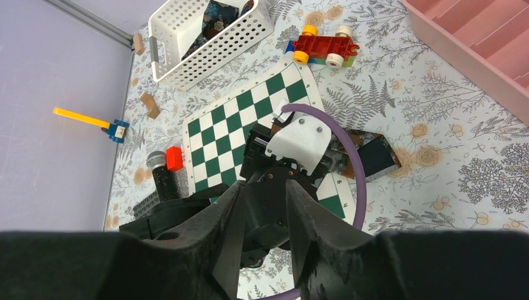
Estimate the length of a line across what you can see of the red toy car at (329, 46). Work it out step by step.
True span: about 11.3 cm
Edge pixels: (293, 46), (359, 47)
Apparent span = sqrt((359 - 293)^2 + (47 - 46)^2) = 66 px
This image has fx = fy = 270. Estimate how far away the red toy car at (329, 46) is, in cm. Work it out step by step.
Distance = focal length * true span / apparent span = 270 * 11.3 / 66 = 46.2 cm
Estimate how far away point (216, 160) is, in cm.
57.2
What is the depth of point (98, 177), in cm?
81.1
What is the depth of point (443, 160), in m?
0.362
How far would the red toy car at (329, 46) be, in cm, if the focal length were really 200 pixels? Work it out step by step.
Distance = focal length * true span / apparent span = 200 * 11.3 / 66 = 34.2 cm
